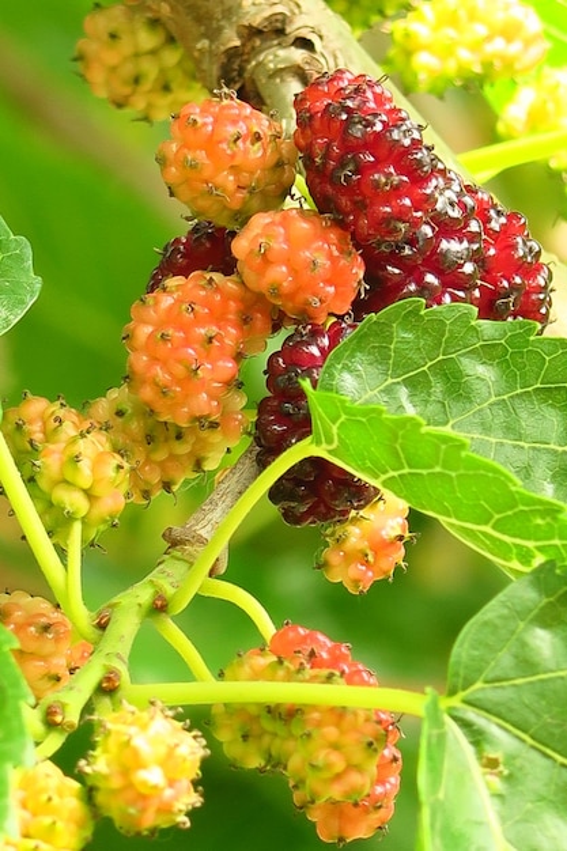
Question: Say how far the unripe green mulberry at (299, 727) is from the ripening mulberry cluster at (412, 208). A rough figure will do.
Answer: 54 mm.

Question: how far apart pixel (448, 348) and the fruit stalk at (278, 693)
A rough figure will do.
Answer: 41 mm.

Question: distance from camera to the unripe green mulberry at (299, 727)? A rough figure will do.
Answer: 175 mm.

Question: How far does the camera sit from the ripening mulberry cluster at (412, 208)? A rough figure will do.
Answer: 188 mm.

